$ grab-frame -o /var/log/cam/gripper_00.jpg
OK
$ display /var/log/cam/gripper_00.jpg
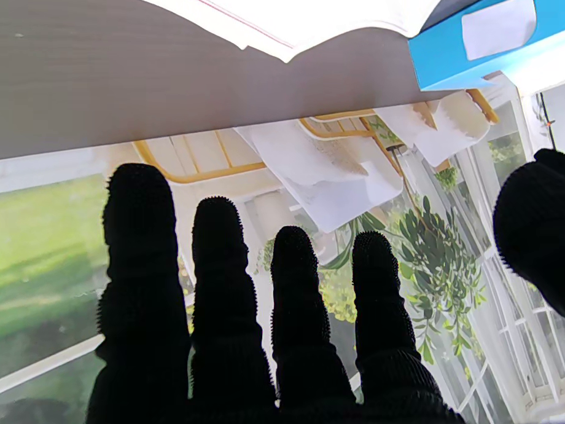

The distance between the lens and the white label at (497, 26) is 29.6cm.
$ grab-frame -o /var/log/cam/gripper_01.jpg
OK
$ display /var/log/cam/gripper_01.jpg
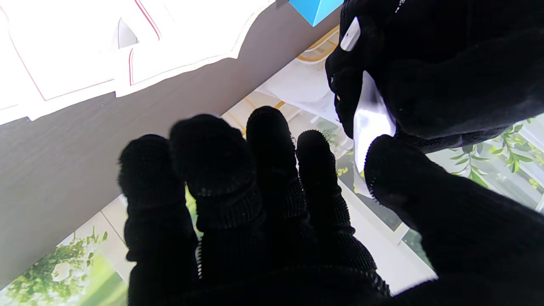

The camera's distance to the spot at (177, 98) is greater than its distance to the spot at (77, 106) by 12.6cm.
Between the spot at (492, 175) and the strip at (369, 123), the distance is 54.5cm.
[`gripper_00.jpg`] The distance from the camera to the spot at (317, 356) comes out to 10.6cm.
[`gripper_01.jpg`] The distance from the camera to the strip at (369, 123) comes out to 10.1cm.
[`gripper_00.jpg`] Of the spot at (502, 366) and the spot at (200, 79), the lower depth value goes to the spot at (200, 79).
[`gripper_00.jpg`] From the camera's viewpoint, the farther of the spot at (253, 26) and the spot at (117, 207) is the spot at (253, 26).
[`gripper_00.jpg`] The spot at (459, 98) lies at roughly 103.2cm from the camera.
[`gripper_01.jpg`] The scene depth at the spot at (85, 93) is 22.2cm.
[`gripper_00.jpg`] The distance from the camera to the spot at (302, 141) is 61.9cm.
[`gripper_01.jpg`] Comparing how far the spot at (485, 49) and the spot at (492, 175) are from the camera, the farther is the spot at (492, 175).
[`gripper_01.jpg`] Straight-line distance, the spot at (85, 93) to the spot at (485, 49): 29.4cm.
